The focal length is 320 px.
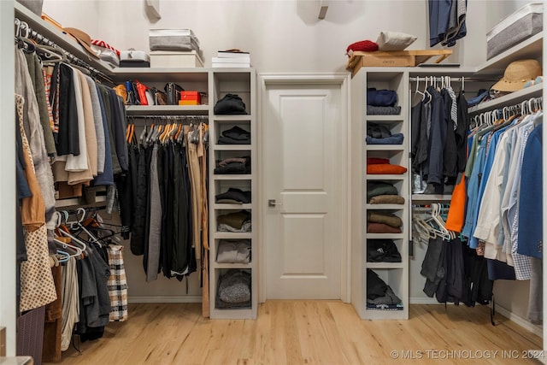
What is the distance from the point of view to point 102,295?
2.01m

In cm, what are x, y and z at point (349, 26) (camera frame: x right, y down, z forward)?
(67, -138, 283)

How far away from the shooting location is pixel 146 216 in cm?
239

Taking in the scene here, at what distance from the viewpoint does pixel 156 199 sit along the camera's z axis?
2.37 m

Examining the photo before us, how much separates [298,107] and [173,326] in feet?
6.80

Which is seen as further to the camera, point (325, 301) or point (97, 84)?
point (325, 301)

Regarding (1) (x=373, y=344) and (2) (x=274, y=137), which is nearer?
(1) (x=373, y=344)

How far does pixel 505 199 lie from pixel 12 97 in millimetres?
2259

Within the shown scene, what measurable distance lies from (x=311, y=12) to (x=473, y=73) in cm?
143

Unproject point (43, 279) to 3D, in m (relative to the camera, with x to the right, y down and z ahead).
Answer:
(-1.02, 0.43, 1.42)

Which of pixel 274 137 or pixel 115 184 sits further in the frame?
pixel 274 137

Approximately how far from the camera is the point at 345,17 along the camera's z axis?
9.29ft

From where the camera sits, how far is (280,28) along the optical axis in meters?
2.83

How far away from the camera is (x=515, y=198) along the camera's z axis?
5.95ft

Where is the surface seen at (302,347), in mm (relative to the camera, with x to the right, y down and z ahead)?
(193, 1081, 2100)

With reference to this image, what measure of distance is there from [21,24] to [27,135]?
0.58 metres

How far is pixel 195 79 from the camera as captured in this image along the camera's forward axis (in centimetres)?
273

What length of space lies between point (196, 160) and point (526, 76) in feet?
7.62

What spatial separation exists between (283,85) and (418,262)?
1999 millimetres

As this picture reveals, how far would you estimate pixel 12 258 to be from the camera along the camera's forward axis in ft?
1.99

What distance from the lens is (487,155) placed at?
209 cm
